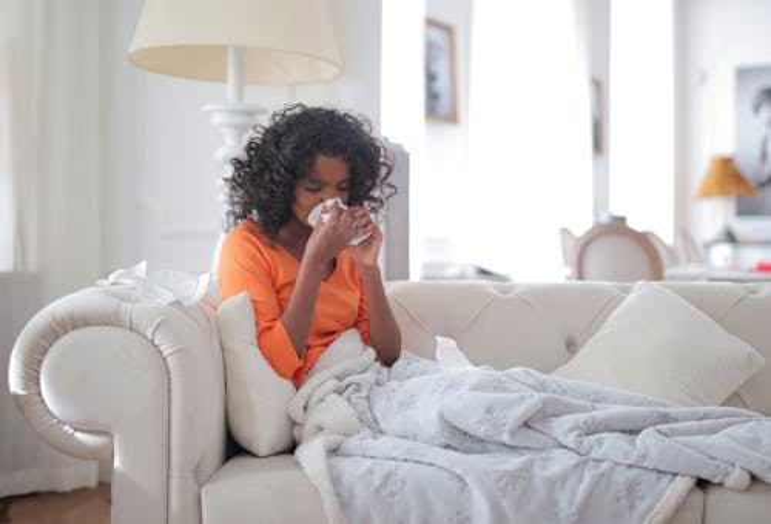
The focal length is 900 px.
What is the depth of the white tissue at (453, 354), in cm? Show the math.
Edge pixels: (434, 358), (468, 358)
Physical span ≈ 7.5 cm
Apparent span = 468 − 434 = 34 px
Distance = focal length × physical span ÷ apparent span = 900 × 7.5 ÷ 34 = 198.5 cm
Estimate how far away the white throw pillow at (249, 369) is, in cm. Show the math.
Edge pixels: (245, 294), (262, 456)
Physical span ≈ 28.8 cm
Apparent span = √((262 − 245)² + (456 − 294)²) = 163 px
Distance = focal length × physical span ÷ apparent span = 900 × 28.8 ÷ 163 = 159.0 cm
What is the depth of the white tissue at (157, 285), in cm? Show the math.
Edge pixels: (100, 279), (216, 300)
Physical span ≈ 20.7 cm
Apparent span = √((216 − 100)² + (300 − 279)²) = 118 px
Distance = focal length × physical span ÷ apparent span = 900 × 20.7 ÷ 118 = 157.9 cm
